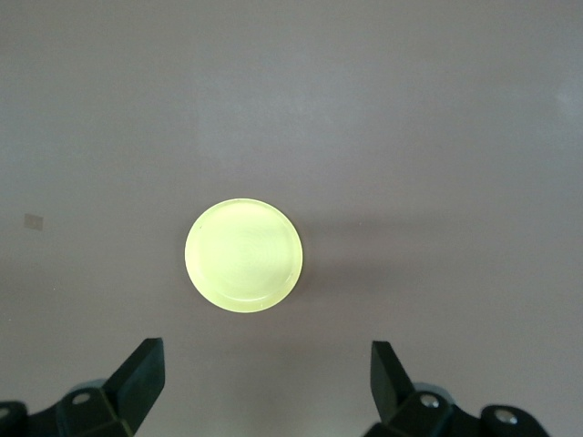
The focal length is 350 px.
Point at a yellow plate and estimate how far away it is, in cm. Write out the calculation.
Position in the image: (243, 246)
Endpoints: (185, 255), (301, 255)
Size in pixels = 301 - 185 = 116 px
True size ≈ 18.4 cm
Distance from the camera = focal length · true size / size in pixels = 350 · 18.4 / 116 = 55.5 cm
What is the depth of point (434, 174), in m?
0.549
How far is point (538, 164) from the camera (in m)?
0.544
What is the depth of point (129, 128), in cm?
54.5
